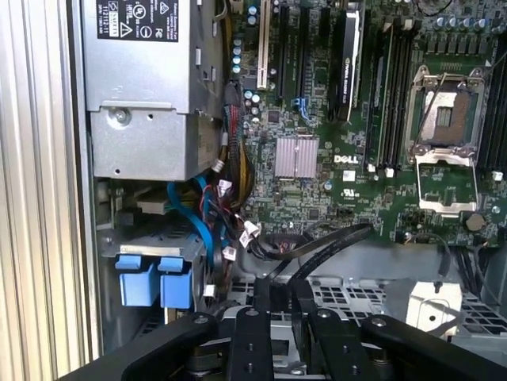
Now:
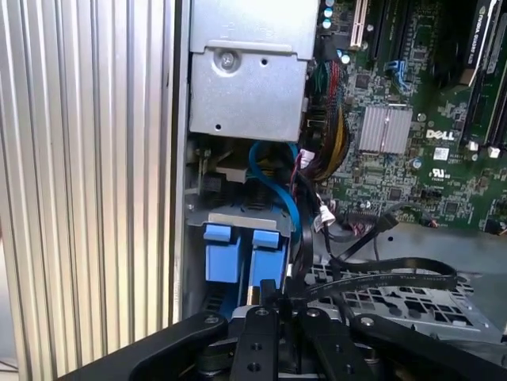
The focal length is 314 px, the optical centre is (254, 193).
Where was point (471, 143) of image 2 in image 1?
[369, 165]
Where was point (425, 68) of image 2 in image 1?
[325, 103]
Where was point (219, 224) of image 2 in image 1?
[130, 254]
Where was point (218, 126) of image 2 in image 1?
[117, 171]
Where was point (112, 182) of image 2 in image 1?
[56, 218]
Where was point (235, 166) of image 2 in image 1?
[154, 199]
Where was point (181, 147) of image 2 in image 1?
[86, 190]
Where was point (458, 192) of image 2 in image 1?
[368, 208]
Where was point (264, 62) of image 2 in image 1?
[150, 116]
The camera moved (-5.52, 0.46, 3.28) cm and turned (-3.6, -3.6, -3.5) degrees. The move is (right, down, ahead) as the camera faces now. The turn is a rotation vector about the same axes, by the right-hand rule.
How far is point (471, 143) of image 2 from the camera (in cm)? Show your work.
In image 1: (369, 165)
Lens distortion: small
Corrected for the turn = (369, 165) rotated by (3.6, 3.6, 3.5) degrees = (395, 152)
Shift in x = 395 - 471 = -76 px
Pixels from centre = 395 - 254 = 141 px
Depth = (focal length × move right - pixels from centre × move ahead) / shift = (314 × (-5.52) - 141 × 3.28) / (-76) = (-1733.28 - 462.48) / (-76) = -2195.76 / (-76) = 28.9 cm
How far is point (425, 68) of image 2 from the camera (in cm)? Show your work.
In image 1: (325, 103)
Lens distortion: small
Corrected for the turn = (325, 103) rotated by (3.6, 3.6, 3.5) degrees = (354, 85)
Shift in x = 354 - 425 = -71 px
Pixels from centre = 354 - 254 = 100 px
Depth = (focal length × move right - pixels from centre × move ahead) / shift = (314 × (-5.52) - 100 × 3.28) / (-71) = (-1733.28 - 328) / (-71) = -2061.28 / (-71) = 29.0 cm
